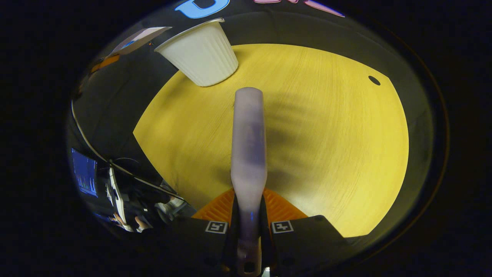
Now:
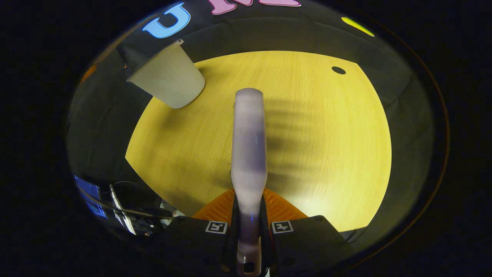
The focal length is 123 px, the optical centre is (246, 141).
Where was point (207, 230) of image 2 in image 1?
on the gripper
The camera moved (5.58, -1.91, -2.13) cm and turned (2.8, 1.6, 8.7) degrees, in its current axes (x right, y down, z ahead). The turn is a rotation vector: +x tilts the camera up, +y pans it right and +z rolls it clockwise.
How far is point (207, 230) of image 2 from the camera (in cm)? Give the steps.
In image 1: it moves with the camera, so can't triangulate
Depth ≈ 5.7 cm
